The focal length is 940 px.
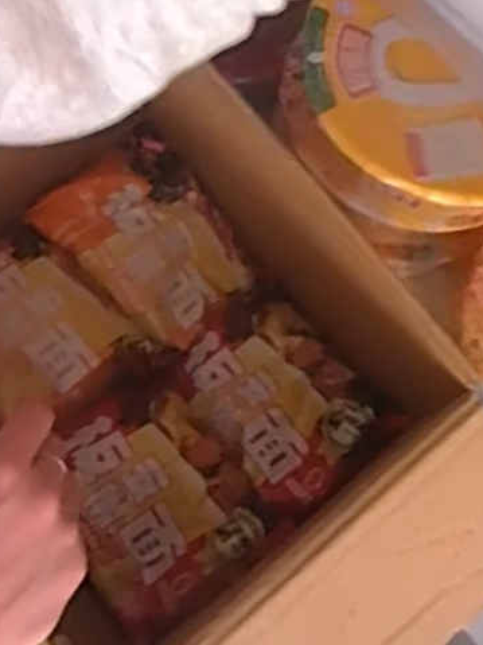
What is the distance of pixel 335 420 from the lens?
23.71 inches

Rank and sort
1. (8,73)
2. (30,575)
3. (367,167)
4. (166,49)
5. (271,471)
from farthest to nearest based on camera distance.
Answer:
(271,471), (367,167), (30,575), (166,49), (8,73)

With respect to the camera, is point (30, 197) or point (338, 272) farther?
point (30, 197)

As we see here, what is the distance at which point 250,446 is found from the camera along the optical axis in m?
0.617

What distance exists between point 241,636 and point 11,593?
4.09 inches

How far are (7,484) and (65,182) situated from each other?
320 mm

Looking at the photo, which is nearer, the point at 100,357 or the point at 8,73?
the point at 8,73

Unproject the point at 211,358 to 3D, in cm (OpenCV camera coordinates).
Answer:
(-2.1, 2.5, 65.4)

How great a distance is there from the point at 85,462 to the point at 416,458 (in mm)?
240

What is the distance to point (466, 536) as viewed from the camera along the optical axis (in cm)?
47.1

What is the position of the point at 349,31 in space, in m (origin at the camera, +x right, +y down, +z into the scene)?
(0.057, -0.153, 0.489)

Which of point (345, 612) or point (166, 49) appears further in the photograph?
point (345, 612)

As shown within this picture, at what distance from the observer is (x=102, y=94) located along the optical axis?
0.237 metres

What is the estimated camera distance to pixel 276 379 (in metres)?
0.634

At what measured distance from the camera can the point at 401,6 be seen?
0.493 m

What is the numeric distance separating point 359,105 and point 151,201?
0.229 m

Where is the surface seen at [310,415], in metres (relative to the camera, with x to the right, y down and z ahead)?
(0.044, 0.060, 0.628)

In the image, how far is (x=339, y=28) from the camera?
1.605 feet

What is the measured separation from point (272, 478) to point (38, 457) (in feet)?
0.715

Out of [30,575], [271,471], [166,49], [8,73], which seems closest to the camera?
[8,73]

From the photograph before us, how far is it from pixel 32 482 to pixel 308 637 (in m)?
0.147

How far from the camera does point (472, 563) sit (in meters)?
0.478

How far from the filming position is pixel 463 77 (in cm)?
48.1
